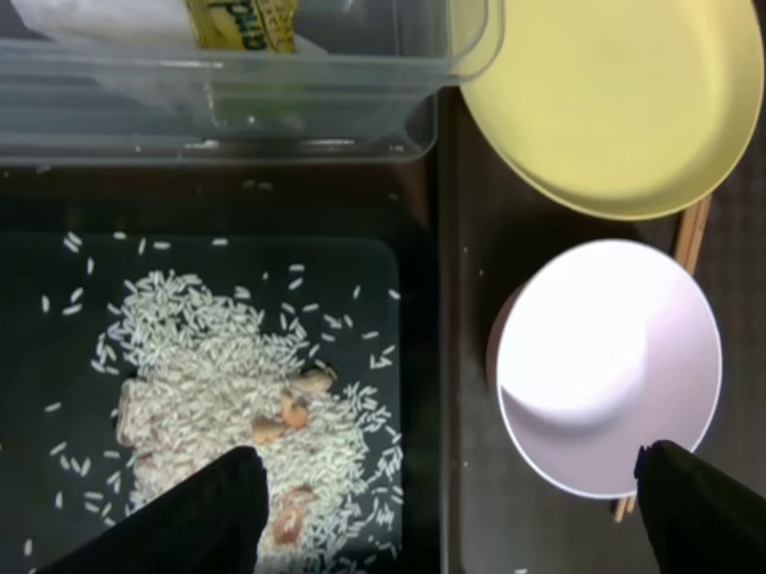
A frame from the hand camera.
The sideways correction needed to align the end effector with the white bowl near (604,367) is 87mm right.
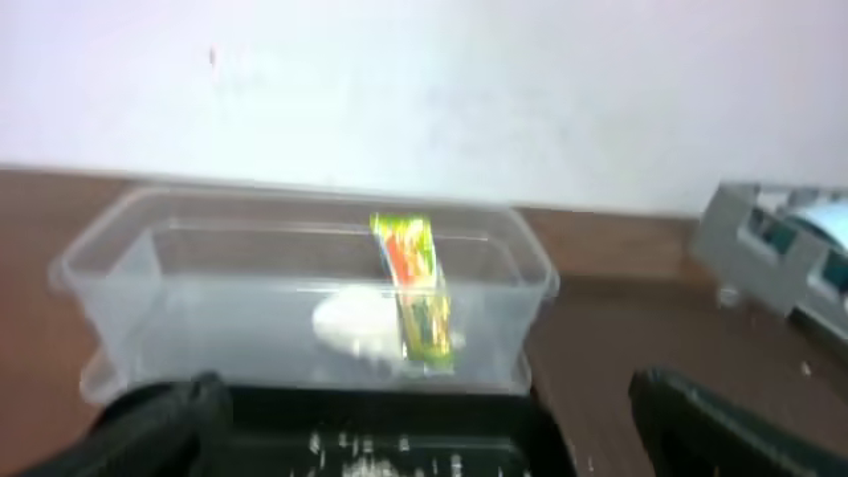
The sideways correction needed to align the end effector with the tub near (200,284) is 134mm left.
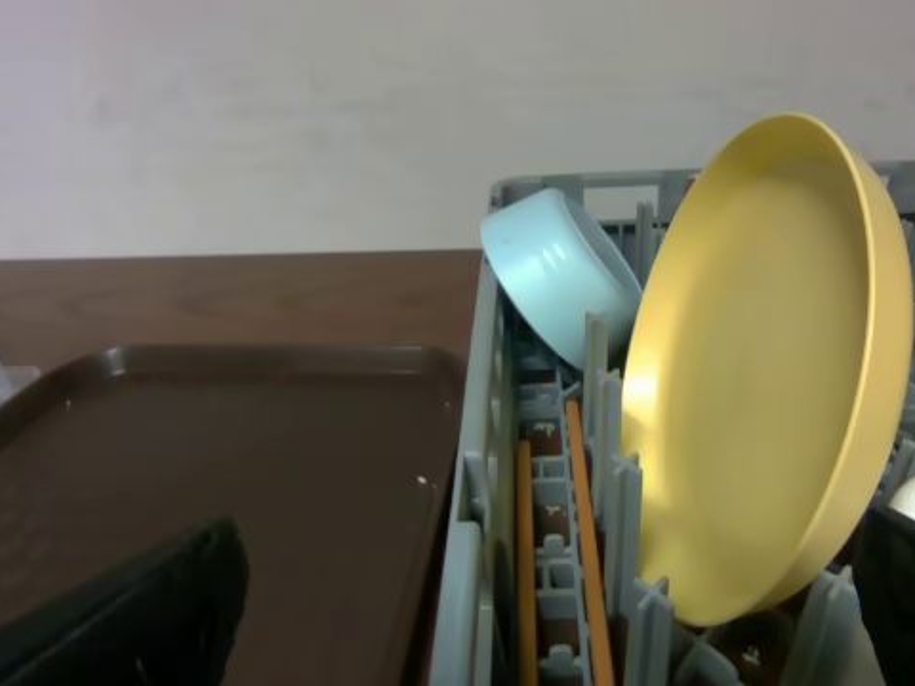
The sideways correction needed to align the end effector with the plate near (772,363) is 94mm right.
